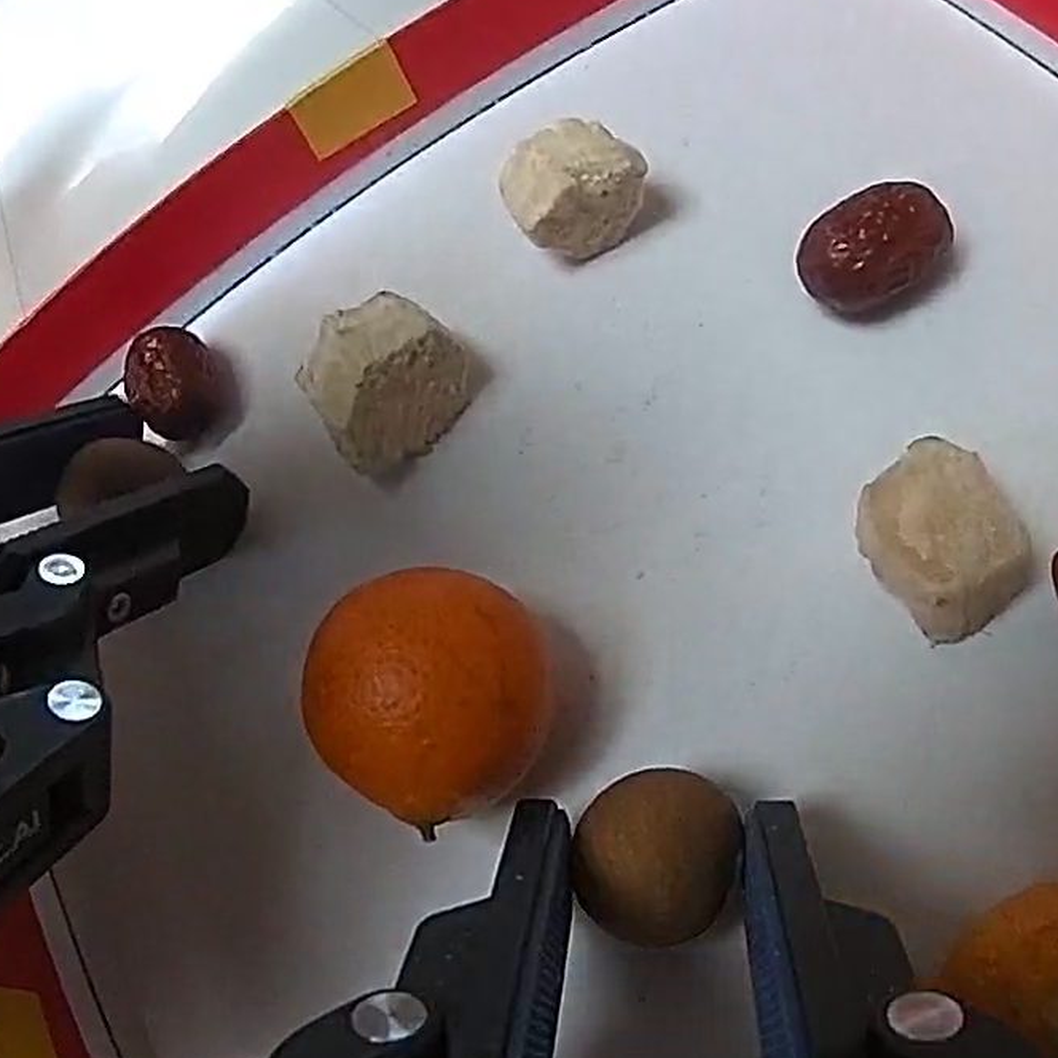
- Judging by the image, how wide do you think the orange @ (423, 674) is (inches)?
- 1.3 inches
